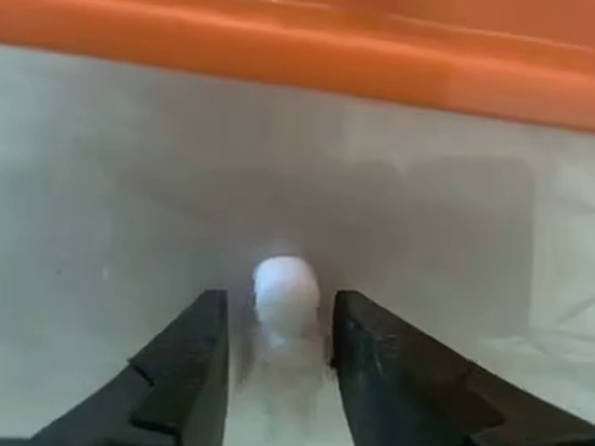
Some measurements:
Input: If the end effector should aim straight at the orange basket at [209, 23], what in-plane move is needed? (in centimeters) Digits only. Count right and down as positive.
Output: -1.3, -5.5
